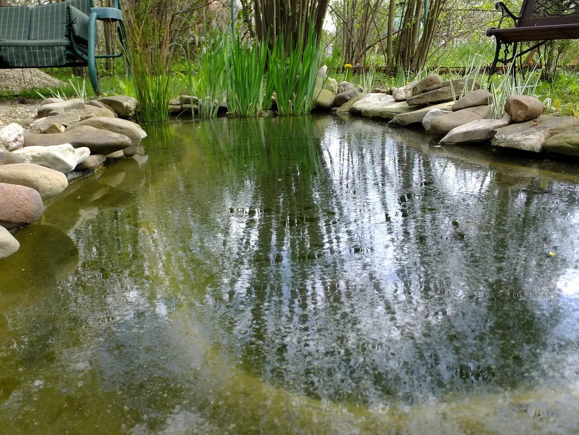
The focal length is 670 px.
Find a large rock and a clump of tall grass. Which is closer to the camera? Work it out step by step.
Large rock: pixel (81, 139), depth ≈ 242.8 cm
Clump of tall grass: pixel (294, 73), depth ≈ 364.1 cm
Depths: 242.8 < 364.1
Closer: large rock
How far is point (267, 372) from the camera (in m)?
1.560
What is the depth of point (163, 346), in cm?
160.3
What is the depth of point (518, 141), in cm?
247.8
